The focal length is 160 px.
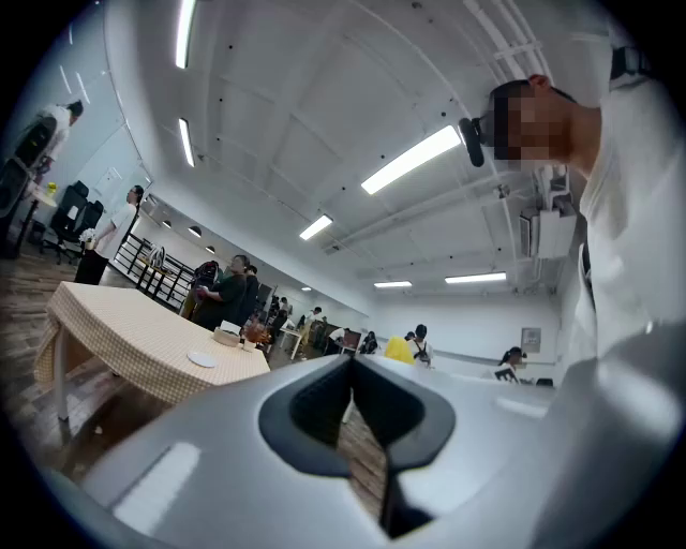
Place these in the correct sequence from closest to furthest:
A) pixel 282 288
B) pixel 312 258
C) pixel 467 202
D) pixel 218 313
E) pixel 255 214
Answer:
pixel 218 313, pixel 467 202, pixel 255 214, pixel 312 258, pixel 282 288

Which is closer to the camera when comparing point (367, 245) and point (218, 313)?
point (218, 313)

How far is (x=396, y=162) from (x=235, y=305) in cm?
227.7

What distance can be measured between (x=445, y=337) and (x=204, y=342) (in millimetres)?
5036

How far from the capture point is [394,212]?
2.98m

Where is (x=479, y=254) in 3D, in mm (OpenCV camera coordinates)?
(2796, -402, 2826)

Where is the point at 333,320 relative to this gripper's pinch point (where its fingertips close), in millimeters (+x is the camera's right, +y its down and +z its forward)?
(-509, 1728, 5907)

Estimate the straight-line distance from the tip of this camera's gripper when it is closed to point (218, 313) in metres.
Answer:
1.90

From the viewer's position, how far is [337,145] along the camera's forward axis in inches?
86.59

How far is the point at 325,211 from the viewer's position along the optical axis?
370.5 cm

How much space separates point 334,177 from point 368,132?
3.538ft

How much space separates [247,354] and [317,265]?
413.1cm

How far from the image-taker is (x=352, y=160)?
2.37 meters

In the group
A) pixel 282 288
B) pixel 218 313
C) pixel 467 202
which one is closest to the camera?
pixel 218 313

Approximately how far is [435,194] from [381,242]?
1.76 meters

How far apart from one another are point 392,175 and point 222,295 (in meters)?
2.20

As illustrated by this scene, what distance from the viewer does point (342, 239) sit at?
425.6 centimetres

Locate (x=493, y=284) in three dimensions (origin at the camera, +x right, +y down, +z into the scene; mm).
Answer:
(3704, 279, 3240)

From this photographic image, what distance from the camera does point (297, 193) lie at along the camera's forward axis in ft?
11.41

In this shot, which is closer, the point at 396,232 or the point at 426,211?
the point at 426,211

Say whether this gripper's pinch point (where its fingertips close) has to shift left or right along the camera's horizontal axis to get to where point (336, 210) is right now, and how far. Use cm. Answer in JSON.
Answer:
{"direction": "left", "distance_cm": 26.0}

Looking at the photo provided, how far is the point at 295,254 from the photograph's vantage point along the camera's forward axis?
4620 millimetres

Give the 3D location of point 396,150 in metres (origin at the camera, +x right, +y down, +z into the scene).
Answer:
(0.724, -1.821, 1.986)

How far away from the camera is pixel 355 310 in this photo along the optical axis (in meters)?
5.87

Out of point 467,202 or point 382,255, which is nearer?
point 467,202

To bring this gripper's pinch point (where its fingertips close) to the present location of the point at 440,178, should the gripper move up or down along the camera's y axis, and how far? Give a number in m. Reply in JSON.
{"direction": "up", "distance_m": 1.510}

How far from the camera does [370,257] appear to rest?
460.1 centimetres
